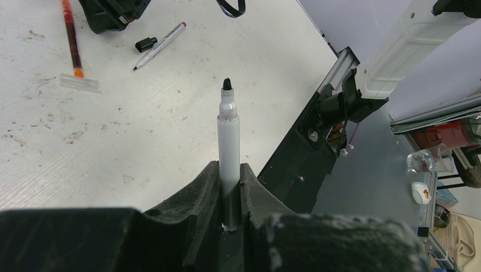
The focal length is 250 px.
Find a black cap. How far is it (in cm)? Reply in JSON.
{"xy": [146, 43], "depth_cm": 36.7}
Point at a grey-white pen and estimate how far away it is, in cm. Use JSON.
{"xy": [229, 133], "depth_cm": 9.8}
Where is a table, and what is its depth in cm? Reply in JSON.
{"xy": [170, 142], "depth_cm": 35.7}
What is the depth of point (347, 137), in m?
0.624
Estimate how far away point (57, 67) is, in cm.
30.0
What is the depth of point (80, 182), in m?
0.282
